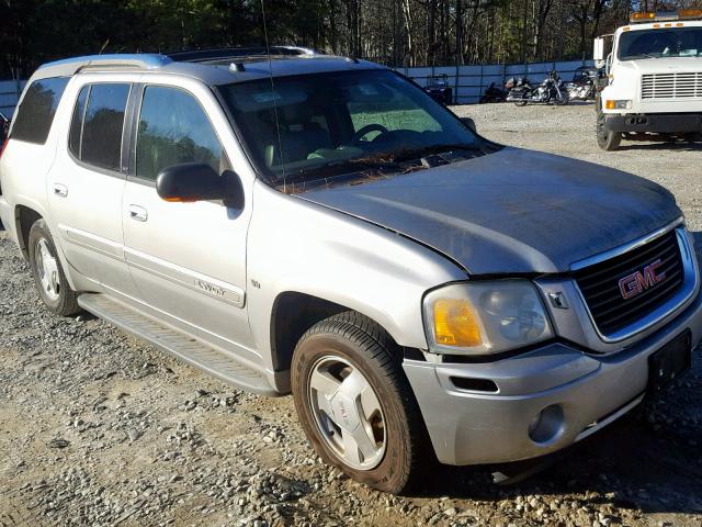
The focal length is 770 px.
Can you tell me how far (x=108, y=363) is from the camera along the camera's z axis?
503 cm

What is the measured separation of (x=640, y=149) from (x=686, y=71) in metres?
1.67

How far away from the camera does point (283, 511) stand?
3205 millimetres

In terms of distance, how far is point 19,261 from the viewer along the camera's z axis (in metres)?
7.81

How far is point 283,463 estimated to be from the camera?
3.63 m

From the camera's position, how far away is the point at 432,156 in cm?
407

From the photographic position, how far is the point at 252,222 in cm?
354

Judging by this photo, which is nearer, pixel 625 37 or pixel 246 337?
pixel 246 337

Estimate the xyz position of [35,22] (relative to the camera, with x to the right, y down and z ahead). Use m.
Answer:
(-13.44, -10.26, 32.81)

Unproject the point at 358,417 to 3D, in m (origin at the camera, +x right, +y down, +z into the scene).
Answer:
(0.03, 0.64, 3.19)

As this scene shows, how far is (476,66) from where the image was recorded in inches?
1391

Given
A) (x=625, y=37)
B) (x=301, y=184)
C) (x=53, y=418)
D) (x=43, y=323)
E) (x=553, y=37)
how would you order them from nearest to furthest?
(x=301, y=184)
(x=53, y=418)
(x=43, y=323)
(x=625, y=37)
(x=553, y=37)

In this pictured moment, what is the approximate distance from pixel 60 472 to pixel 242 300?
1.22 metres

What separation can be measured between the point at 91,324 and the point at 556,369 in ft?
13.3

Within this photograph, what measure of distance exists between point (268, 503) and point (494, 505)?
95 centimetres

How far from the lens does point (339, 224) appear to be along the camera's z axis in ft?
10.4

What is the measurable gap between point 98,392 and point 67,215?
1208mm

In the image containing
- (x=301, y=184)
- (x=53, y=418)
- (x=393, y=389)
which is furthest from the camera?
(x=53, y=418)

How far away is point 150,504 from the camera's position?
338 centimetres

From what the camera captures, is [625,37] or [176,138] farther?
[625,37]

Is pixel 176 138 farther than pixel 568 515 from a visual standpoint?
Yes

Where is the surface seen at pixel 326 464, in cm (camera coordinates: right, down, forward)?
(-11, 93, 357)

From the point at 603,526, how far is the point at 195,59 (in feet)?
11.0
